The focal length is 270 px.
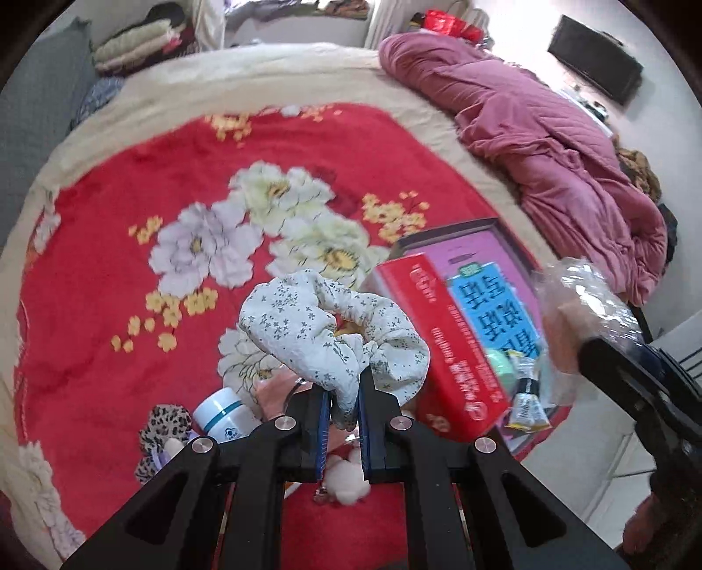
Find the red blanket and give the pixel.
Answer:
(110, 263)

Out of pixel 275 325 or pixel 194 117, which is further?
pixel 194 117

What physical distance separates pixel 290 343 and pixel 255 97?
75.5cm

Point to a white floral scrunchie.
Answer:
[334,333]

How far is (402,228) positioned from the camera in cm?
38.7

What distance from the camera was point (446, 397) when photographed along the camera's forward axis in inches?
7.72

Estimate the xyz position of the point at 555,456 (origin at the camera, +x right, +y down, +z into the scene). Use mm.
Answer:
(326, 244, 274)

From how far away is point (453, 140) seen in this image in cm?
60.6

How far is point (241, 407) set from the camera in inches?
8.40

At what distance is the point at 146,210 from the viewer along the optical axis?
1.059 feet

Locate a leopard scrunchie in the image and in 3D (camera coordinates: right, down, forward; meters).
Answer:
[162, 430], at (-0.172, 0.122, 0.190)

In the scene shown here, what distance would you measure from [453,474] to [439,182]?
50.6cm

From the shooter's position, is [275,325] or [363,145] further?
[363,145]

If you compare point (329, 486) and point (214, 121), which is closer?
point (329, 486)

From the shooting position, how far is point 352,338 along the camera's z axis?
0.12 metres

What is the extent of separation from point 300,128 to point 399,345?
507 mm

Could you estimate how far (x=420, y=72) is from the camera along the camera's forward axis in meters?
0.67

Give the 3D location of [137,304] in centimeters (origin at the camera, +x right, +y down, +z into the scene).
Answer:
(-25.5, 0.5, 25.9)

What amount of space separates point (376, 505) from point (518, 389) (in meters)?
0.21

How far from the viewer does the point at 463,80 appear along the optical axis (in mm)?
590
